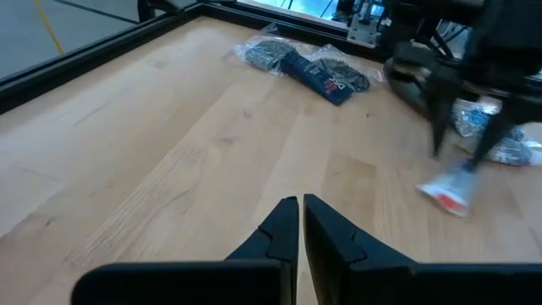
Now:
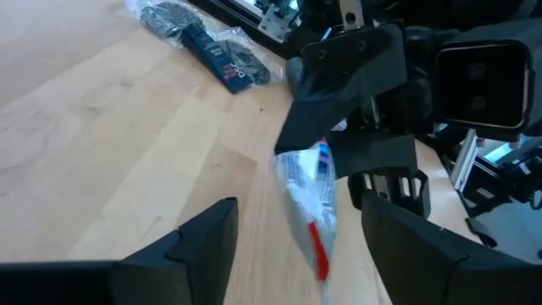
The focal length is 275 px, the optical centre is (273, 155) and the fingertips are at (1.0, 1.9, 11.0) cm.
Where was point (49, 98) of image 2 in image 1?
[197, 137]
